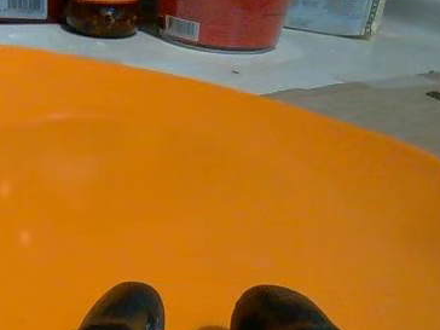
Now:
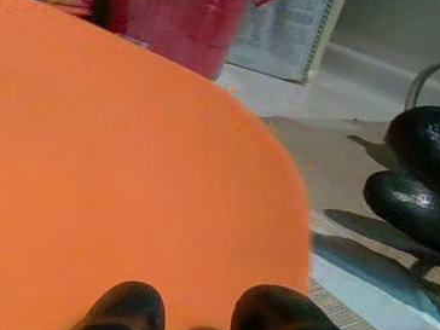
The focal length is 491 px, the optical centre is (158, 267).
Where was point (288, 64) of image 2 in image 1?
[349, 19]
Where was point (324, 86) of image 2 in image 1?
[391, 37]
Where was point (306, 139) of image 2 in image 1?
[381, 104]
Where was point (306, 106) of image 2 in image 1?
[374, 65]
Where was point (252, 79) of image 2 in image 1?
[311, 42]
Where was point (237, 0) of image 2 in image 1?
out of view
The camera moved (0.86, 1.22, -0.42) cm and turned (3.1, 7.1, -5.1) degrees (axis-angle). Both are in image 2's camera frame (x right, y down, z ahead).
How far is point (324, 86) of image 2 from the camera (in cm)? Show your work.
Match in image 1: (391, 37)
Lens distortion: small
Without the rotation = (391, 37) rotated by (-3.1, -7.1, 5.1) degrees = (333, 96)
Parallax in y = 96 - 86 = 10 px
Pixels from centre = 96 - 267 = -171 px
Depth = (focal length × move down - pixels from centre × move ahead) / parallax = (491 × 1.22 - (-171) × (-0.42)) / 10 = (599.02 - 71.82) / 10 = 527.2 / 10 = 52.7 cm
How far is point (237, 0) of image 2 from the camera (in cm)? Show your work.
Match in image 1: out of view, so can't triangulate
Depth by eye ≈ 37.7 cm
